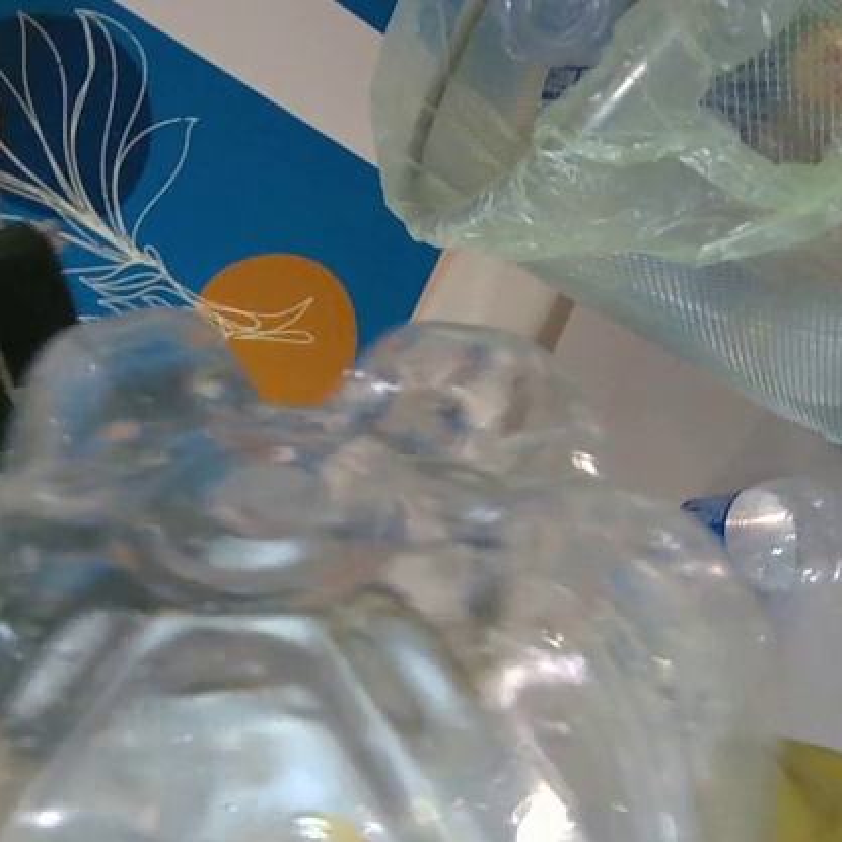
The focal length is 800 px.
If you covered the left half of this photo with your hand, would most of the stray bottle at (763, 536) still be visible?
yes
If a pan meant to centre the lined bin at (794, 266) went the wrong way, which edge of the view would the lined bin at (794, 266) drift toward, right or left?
right
